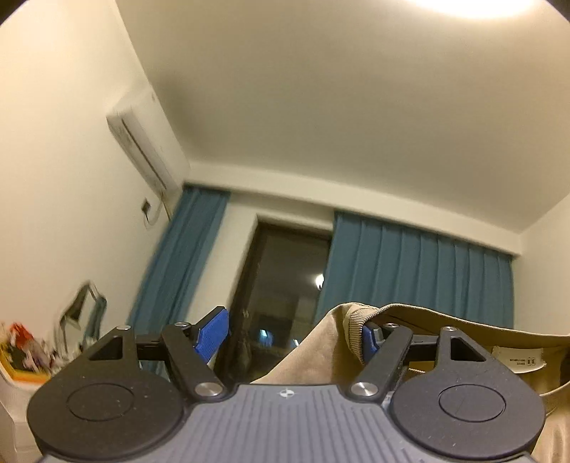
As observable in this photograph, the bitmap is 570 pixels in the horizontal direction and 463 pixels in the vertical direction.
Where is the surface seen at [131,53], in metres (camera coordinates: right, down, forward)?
(-0.964, -1.207, 1.092)

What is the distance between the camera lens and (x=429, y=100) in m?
1.110

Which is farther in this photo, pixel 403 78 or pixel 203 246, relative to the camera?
pixel 203 246

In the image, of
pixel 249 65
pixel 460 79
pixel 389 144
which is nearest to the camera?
pixel 460 79

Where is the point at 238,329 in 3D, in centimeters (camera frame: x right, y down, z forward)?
(-39.6, 65.1, 205.5)

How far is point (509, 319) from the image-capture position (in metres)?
1.630

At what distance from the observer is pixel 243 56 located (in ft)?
3.736

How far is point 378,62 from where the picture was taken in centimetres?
100.8

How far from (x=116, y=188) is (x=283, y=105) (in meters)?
1.203

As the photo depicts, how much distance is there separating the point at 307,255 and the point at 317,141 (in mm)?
962

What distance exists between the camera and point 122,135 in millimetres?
1315

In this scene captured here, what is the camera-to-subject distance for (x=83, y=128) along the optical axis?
1026 mm

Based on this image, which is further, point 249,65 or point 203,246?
point 203,246

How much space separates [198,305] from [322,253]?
43.89 inches

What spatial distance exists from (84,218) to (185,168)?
0.929 metres

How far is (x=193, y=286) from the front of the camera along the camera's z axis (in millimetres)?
1996

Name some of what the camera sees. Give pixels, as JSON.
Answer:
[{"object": "white label", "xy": [518, 361]}, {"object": "clutter", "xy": [25, 350]}, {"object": "beige garment", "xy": [306, 349]}]

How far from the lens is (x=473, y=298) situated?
1751 millimetres
